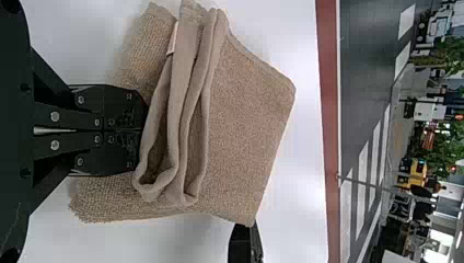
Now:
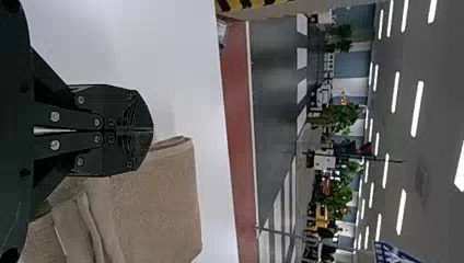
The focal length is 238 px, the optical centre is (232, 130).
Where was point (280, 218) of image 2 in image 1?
[366, 171]
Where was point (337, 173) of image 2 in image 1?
[446, 126]
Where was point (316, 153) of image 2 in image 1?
[419, 101]
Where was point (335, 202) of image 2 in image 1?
[439, 159]
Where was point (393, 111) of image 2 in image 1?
out of view
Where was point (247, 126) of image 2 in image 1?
[333, 68]
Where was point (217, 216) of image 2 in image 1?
[304, 142]
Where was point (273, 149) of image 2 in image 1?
[362, 95]
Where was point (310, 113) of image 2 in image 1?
[415, 51]
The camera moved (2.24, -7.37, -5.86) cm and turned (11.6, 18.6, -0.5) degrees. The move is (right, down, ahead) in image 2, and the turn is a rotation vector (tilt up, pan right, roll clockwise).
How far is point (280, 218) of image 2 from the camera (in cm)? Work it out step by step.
Same point in image 1: (366, 171)
Lens distortion: small
With the camera's turn undone = (366, 171) rotated by (-11.6, -18.6, 0.5) degrees = (281, 216)
Disparity in y = 216 - 218 = -2 px, too small to triangulate
Estimated depth ≈ 522.3 cm
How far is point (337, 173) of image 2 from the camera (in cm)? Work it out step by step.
Same point in image 1: (446, 126)
Lens distortion: small
With the camera's turn undone = (446, 126) rotated by (-11.6, -18.6, 0.5) degrees = (337, 172)
Disparity in y = 172 - 173 = -1 px, too small to triangulate
Estimated depth ≈ 1126.1 cm
